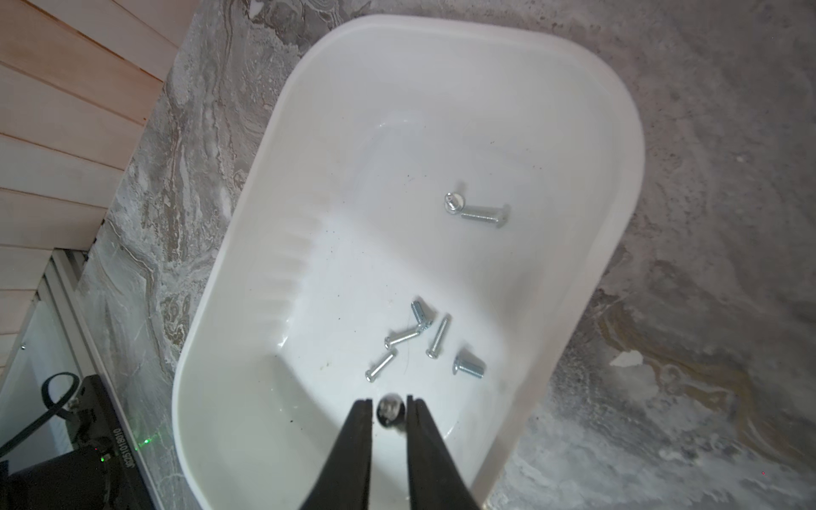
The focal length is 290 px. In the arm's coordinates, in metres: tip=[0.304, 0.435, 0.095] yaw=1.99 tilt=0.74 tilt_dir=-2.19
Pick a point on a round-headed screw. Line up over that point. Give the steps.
Round-headed screw: pixel (463, 365)
Going straight down, the gripper lands at: (393, 413)
Error right in the image ≈ 0.008 m
Error up in the image ≈ 0.001 m
Image right, in the arm's axes = (cos(yaw), sin(yaw)) = (cos(1.99), sin(1.99)) = (-0.407, 0.913)
Image up, in the arm's axes = (-sin(yaw), cos(yaw)) = (-0.913, -0.407)
Move = error right × image right + error up × image up = 0.008 × (-0.407, 0.913) + 0.001 × (-0.913, -0.407) = (-0.004, 0.007) m
Goal = tip + move = (0.304, 0.435) + (-0.004, 0.007) = (0.300, 0.442) m
Distance to move = √((-0.004)² + 0.007²) = 0.008 m
Lined up already (within 0.02 m)? 0.008 < 0.02, so yes
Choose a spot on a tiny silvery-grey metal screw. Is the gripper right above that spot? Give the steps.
Tiny silvery-grey metal screw: pixel (372, 372)
Going straight down, the gripper lands at: (393, 413)
Error right in the image ≈ -0.048 m
Error up in the image ≈ -0.008 m (measured parallel to the ground, though from here the point appears above the landing spot)
Image right, in the arm's axes = (cos(yaw), sin(yaw)) = (cos(1.99), sin(1.99)) = (-0.407, 0.913)
Image up, in the arm's axes = (-sin(yaw), cos(yaw)) = (-0.913, -0.407)
Move = error right × image right + error up × image up = -0.048 × (-0.407, 0.913) + (-0.008) × (-0.913, -0.407) = (0.027, -0.041) m
Goal = tip + move = (0.304, 0.435) + (0.027, -0.041) = (0.331, 0.394) m
Distance to move = √(0.027² + (-0.041)²) = 0.049 m
Lined up (within 0.02 m)? 0.049 ≥ 0.02, so no
